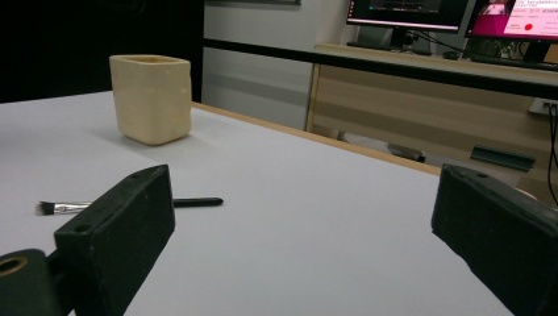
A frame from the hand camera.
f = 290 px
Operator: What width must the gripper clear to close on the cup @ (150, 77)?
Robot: 9.7 centimetres
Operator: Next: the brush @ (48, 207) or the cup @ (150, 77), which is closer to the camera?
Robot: the brush
